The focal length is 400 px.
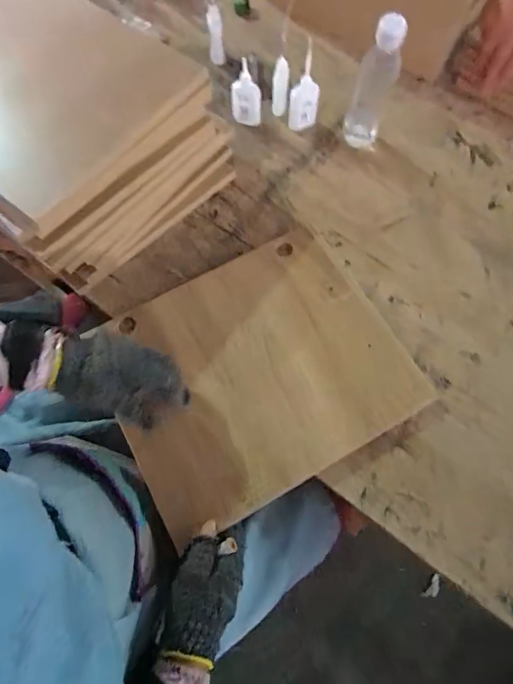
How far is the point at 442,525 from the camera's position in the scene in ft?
1.516

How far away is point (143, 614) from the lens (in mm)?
393

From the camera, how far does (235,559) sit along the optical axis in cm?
43.1

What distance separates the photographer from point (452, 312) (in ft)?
1.819

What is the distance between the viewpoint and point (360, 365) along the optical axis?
52.0 cm

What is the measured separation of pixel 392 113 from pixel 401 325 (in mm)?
369

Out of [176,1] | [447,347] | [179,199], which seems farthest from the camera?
[176,1]

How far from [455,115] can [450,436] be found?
1.731ft

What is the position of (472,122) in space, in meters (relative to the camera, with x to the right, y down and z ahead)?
(0.356, -0.360, 0.660)

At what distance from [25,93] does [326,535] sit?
70.6cm

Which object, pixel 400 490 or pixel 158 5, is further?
pixel 158 5

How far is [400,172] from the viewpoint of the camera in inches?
24.80

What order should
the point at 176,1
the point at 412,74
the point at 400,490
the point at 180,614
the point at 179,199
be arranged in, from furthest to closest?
the point at 176,1 → the point at 412,74 → the point at 179,199 → the point at 400,490 → the point at 180,614

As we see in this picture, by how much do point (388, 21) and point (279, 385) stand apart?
45.5 centimetres

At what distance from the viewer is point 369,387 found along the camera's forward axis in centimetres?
50.5

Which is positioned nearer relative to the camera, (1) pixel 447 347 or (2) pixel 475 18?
(1) pixel 447 347

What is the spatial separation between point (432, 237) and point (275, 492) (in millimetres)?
425

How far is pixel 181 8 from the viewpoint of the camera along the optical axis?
77.4cm

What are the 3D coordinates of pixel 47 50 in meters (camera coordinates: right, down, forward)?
(-0.280, -0.391, 0.538)

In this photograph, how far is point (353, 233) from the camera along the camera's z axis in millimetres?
598

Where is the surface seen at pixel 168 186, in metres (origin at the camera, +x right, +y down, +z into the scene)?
(-0.124, -0.219, 0.567)

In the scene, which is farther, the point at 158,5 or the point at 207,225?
the point at 158,5

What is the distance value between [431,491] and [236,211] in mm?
463
